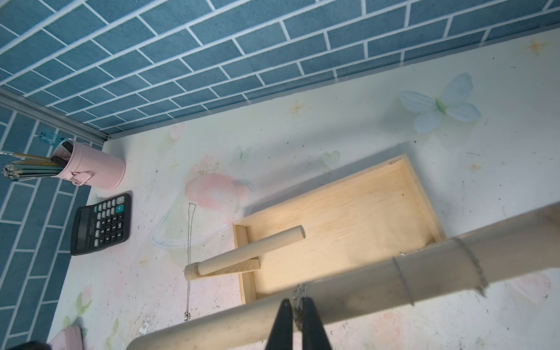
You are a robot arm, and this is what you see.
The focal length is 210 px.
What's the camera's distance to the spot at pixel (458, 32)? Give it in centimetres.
34.9 centimetres
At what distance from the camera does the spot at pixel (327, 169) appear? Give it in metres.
0.388 metres
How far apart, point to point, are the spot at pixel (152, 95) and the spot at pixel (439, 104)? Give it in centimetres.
62.1 centimetres
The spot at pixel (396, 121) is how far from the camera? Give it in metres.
0.363 metres
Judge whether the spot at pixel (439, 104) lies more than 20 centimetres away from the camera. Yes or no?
yes
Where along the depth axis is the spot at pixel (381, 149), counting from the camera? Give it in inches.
14.1 inches
